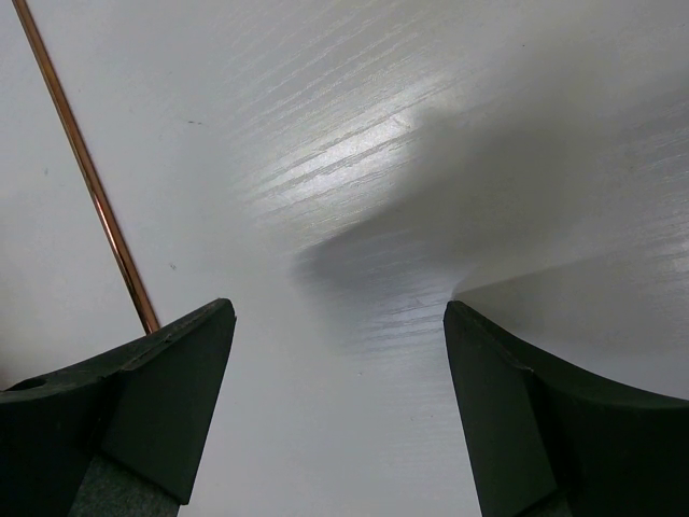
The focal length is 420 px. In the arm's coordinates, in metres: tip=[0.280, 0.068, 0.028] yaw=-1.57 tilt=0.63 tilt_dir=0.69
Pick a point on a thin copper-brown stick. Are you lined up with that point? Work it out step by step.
Thin copper-brown stick: at (137, 291)
Going straight down, the gripper lands at: (358, 289)
Error right in the picture ≈ -0.126 m
Error up in the picture ≈ -0.028 m
Picture right, in the arm's axes = (cos(yaw), sin(yaw)) = (cos(-1.57), sin(-1.57)) = (0.001, -1.000)
Picture up, in the arm's axes = (-sin(yaw), cos(yaw)) = (1.000, 0.001)
Move = error right × picture right + error up × picture up = -0.126 × (0.001, -1.000) + (-0.028) × (1.000, 0.001) = (-0.028, 0.126) m
New position = tip + move = (0.280, 0.068) + (-0.028, 0.126) = (0.252, 0.194) m
Distance to move = √((-0.028)² + 0.126²) = 0.129 m
Lined up (within 0.02 m)? 0.129 ≥ 0.02, so no
